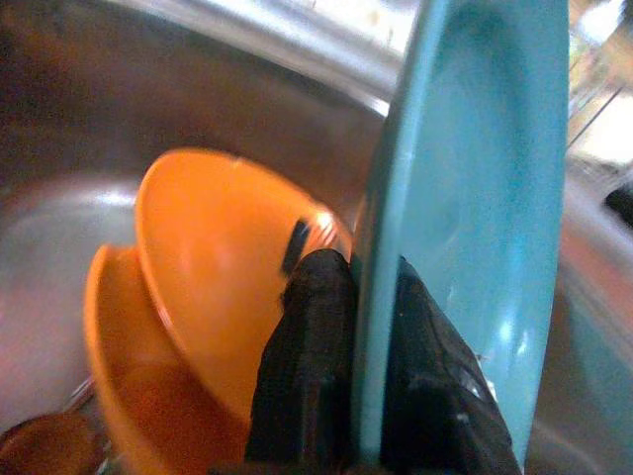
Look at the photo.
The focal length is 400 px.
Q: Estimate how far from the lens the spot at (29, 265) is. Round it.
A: 24cm.
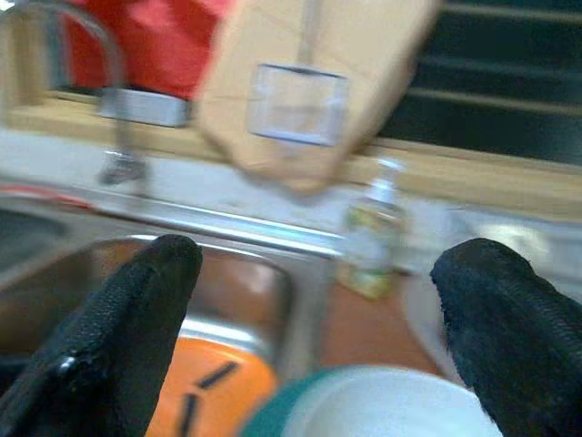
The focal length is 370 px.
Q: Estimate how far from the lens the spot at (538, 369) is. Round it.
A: 6cm.
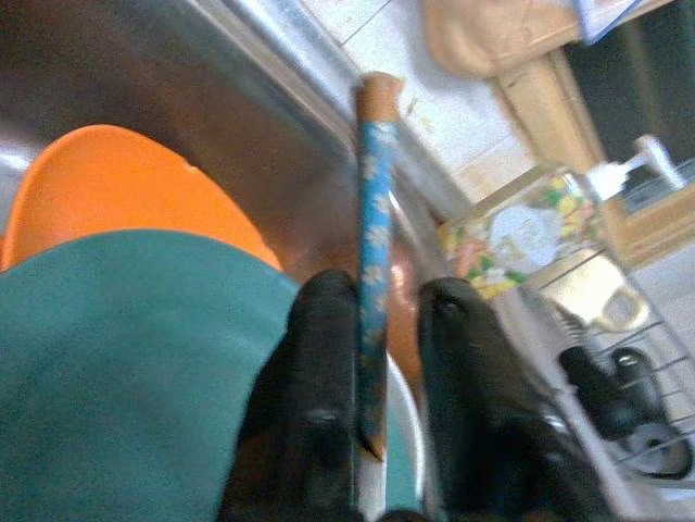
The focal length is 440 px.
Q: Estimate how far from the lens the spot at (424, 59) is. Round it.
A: 38cm.
